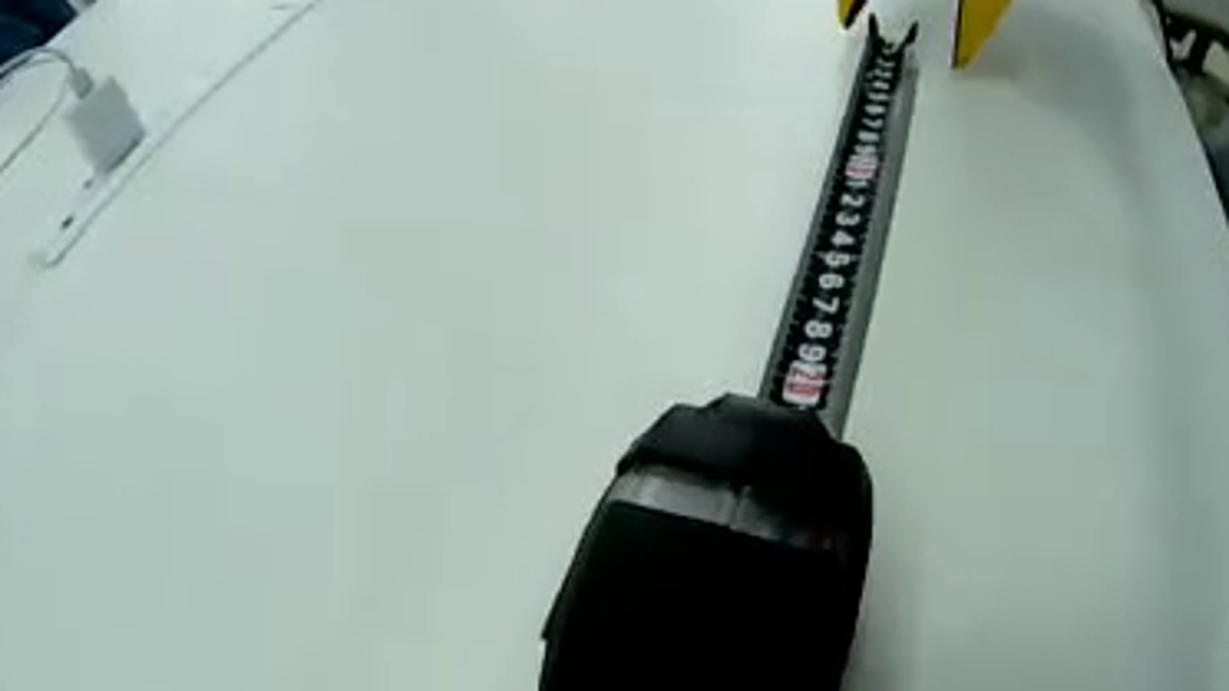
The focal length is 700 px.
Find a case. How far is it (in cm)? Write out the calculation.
Location: (705, 619)
Edges: (556, 596), (848, 653)
Apparent span = sqrt((848 - 556)^2 + (653 - 596)^2) = 298 px
Real span ≈ 4.1 cm
Depth = focal length * real span / apparent span = 700 * 4.1 / 298 = 9.6 cm
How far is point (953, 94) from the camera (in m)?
0.303
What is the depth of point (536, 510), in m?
0.193
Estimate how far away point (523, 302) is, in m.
0.234
